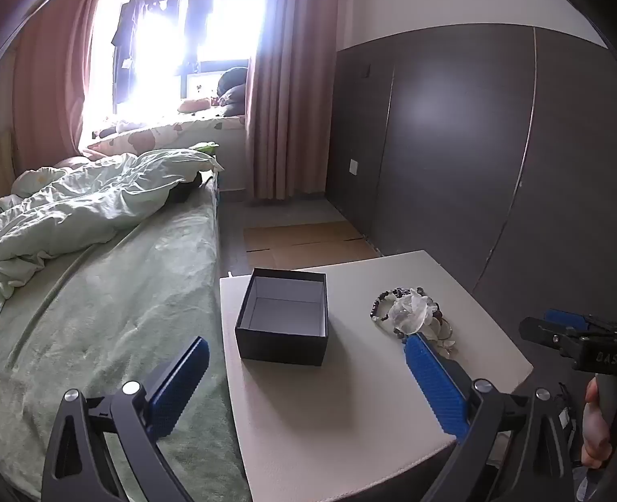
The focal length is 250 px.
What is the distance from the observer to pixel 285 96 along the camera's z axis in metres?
1.39

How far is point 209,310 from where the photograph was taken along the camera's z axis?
0.37 m

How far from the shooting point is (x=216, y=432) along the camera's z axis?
0.20m

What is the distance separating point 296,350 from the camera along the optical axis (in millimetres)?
275

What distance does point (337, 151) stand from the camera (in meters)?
1.67

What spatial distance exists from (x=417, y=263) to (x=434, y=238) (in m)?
0.53

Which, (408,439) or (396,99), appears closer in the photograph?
(408,439)

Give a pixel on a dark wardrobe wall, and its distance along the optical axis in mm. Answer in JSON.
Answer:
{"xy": [469, 149], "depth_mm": 689}

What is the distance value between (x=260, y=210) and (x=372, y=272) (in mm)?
1401

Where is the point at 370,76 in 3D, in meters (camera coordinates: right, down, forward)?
(0.351, -1.000, 1.122)

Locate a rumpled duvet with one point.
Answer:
[86,205]

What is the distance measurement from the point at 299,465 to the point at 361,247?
128.5 centimetres

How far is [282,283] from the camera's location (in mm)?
368

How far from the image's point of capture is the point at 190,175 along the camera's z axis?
28.95 inches

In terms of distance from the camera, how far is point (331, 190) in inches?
73.12

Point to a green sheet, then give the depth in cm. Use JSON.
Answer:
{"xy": [106, 310], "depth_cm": 31.6}

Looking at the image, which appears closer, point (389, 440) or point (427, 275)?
point (389, 440)

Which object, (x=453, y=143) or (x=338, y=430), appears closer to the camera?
(x=338, y=430)

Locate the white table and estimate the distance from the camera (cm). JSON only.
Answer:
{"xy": [348, 411], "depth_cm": 23.9}

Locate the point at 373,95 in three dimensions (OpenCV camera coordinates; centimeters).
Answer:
(35.6, -86.5, 114.9)

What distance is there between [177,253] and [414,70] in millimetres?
1168
